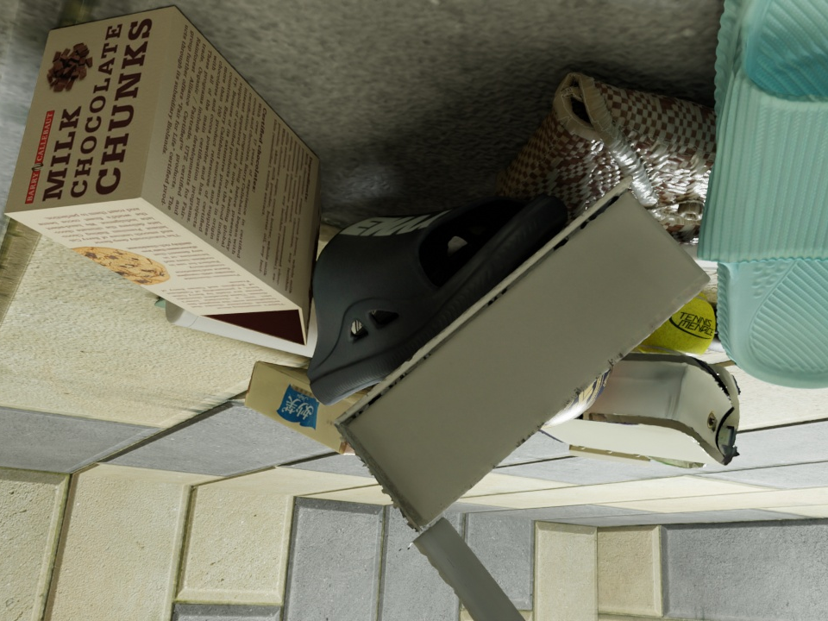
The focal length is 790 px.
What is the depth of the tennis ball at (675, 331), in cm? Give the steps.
Edge pixels: (639, 349), (703, 293)
Physical size ≈ 6.8 cm
Apparent size = √((703 − 639)² + (349 − 293)²) = 85 px
Distance from the camera = focal length × physical size ÷ apparent size = 790 × 6.8 ÷ 85 = 63.2 cm
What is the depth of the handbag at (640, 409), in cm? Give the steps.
Edge pixels: (545, 427), (736, 455)
Physical size ≈ 15.5 cm
Apparent size = √((736 − 545)² + (455 − 427)²) = 193 px
Distance from the camera = focal length × physical size ÷ apparent size = 790 × 15.5 ÷ 193 = 63.4 cm
